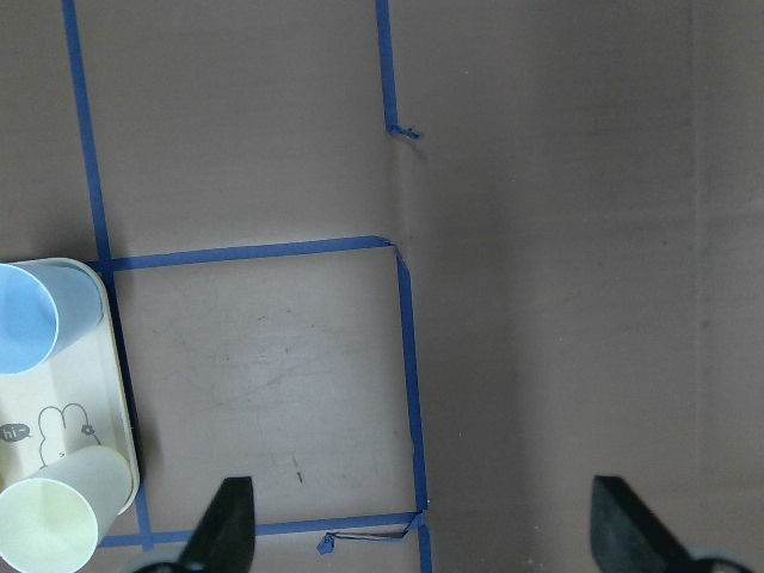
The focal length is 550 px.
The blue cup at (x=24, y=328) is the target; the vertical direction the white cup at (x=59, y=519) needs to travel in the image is up.
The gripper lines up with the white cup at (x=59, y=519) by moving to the left.
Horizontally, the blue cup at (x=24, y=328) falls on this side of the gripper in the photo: left
